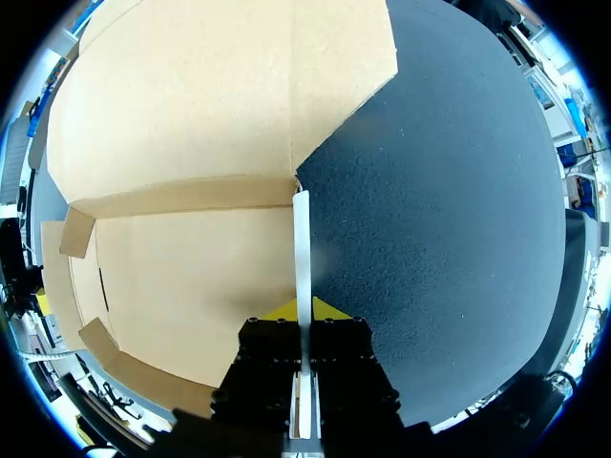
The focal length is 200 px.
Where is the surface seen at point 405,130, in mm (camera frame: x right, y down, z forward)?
(63, -64, 108)

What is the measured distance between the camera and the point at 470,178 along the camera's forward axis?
107mm

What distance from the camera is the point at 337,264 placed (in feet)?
0.356

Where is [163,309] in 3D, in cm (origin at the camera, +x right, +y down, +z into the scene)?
(-10.4, 5.8, 11.0)

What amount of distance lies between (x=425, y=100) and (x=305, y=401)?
20.7 cm

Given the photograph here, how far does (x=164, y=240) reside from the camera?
0.361 ft

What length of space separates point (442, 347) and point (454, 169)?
0.435 ft

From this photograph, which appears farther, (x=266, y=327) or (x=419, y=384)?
(x=419, y=384)

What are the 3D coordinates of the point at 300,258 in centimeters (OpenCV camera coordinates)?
(-0.3, 1.1, 7.4)

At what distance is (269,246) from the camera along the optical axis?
10.9 cm

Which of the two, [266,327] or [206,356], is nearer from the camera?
[266,327]

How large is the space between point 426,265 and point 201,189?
134 millimetres

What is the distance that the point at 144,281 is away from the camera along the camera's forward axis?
11.0cm

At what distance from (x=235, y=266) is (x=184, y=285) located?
41 millimetres

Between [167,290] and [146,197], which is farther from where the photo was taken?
[167,290]

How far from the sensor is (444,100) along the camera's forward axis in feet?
0.352

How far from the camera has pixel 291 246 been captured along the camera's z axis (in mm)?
107

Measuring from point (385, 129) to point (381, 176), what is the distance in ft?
0.106

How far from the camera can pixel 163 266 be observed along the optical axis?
0.110 metres

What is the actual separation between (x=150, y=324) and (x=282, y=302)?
4.54 inches

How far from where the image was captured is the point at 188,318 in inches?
4.32
